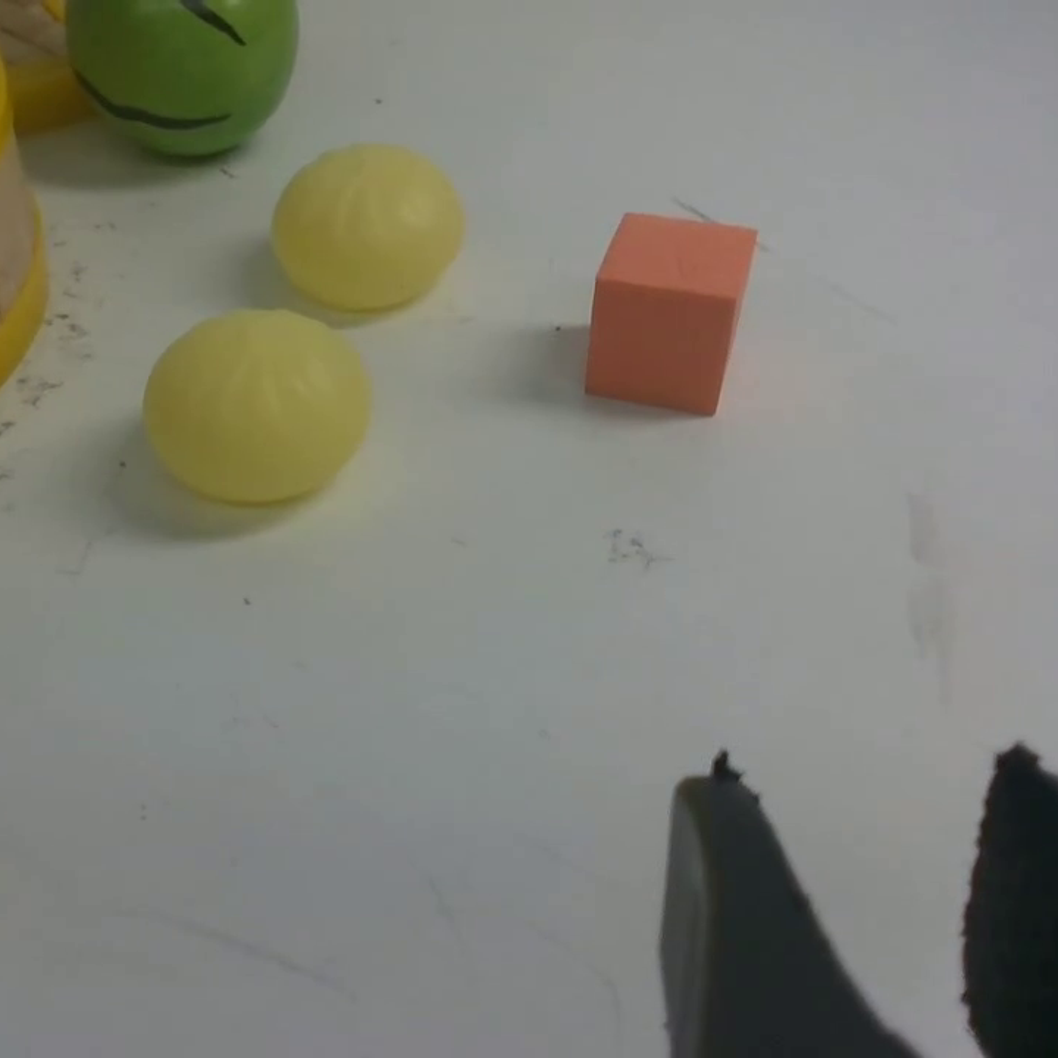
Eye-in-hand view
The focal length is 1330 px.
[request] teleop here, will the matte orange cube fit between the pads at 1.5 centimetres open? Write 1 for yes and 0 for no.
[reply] 0
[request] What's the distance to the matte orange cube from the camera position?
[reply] Approx. 32.7 centimetres.
